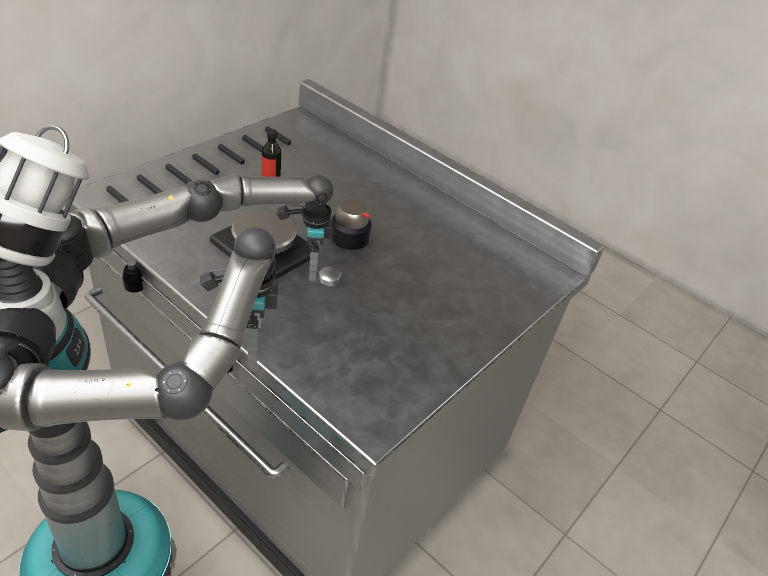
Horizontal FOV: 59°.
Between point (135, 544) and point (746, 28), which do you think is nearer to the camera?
point (135, 544)

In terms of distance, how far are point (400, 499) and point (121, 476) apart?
1066 millimetres

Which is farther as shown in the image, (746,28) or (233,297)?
(746,28)

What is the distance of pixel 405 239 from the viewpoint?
1990 millimetres

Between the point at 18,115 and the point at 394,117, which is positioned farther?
the point at 394,117

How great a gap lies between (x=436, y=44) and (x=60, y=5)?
202.8 cm

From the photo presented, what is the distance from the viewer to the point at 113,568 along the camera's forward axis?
1.667 metres

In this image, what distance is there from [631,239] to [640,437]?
1217mm

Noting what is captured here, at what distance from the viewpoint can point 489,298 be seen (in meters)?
1.845

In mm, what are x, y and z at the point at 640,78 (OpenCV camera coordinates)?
(1193, -974, 3132)

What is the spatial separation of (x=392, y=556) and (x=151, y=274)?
1.122 meters

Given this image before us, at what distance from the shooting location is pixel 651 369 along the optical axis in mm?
3003

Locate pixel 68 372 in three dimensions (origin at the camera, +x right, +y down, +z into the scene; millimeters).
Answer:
(-476, 128, 1017)

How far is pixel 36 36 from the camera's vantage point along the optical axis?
2.482 metres

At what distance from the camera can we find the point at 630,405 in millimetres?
2829

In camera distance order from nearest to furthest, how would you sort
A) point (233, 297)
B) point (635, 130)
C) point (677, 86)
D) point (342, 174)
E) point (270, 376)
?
point (233, 297)
point (270, 376)
point (342, 174)
point (677, 86)
point (635, 130)

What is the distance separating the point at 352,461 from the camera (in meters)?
1.467

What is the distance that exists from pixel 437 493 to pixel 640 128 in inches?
82.82

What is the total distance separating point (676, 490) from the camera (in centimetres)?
254.4

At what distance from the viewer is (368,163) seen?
2272 mm

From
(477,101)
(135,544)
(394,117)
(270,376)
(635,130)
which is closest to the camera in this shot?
(270,376)

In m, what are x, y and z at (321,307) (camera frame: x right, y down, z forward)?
(-0.161, 0.050, 1.734)

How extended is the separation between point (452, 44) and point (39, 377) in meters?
3.247
